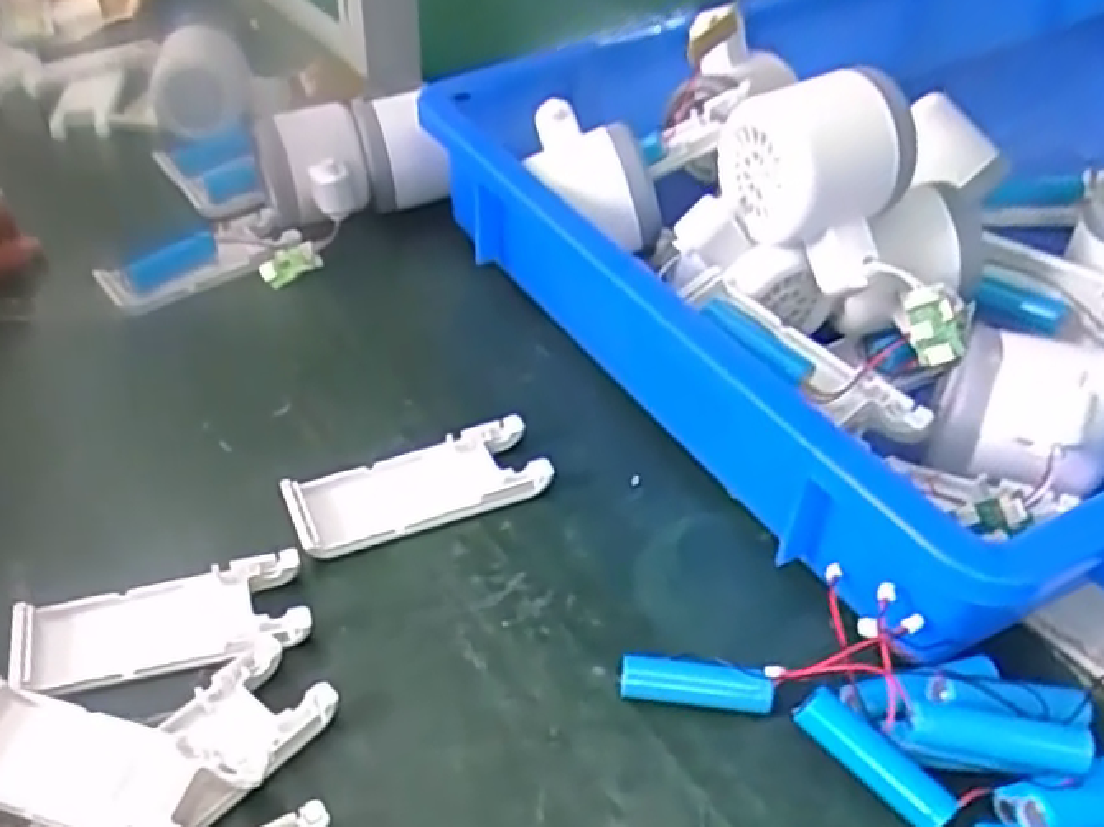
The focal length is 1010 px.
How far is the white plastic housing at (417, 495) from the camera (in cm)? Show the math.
Edges: (294, 530), (546, 459)
Actual span ≈ 10.8 cm
Span in pixels = sqrt((546 - 294)^2 + (530 - 459)^2) = 262 px
Distance from the camera = focal length * actual span / span in pixels = 1010 * 10.8 / 262 = 41.6 cm
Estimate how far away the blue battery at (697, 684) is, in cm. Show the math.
Edges: (619, 675), (775, 694)
Actual span ≈ 5.3 cm
Span in pixels = sqrt((775 - 619)^2 + (694 - 675)^2) = 157 px
Distance from the camera = focal length * actual span / span in pixels = 1010 * 5.3 / 157 = 34.1 cm
